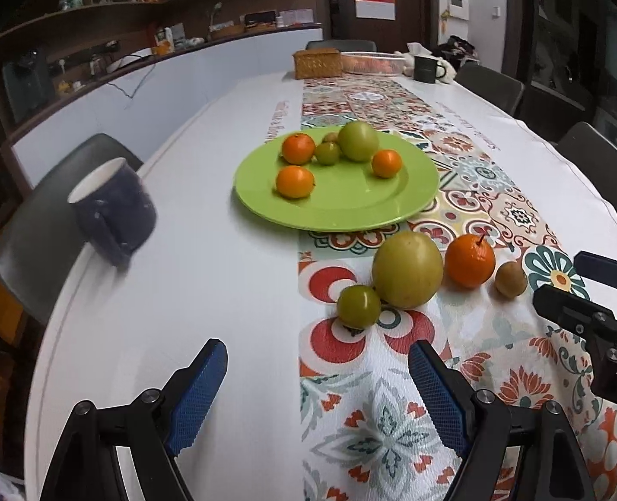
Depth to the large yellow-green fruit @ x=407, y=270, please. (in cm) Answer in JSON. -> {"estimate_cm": 15.0}
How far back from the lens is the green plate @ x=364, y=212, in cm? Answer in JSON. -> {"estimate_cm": 22.7}
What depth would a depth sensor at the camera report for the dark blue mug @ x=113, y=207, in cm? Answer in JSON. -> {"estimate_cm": 20.5}
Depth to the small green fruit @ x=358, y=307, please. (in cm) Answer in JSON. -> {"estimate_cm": 15.4}
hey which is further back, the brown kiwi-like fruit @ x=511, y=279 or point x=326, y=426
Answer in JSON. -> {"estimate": "brown kiwi-like fruit @ x=511, y=279"}
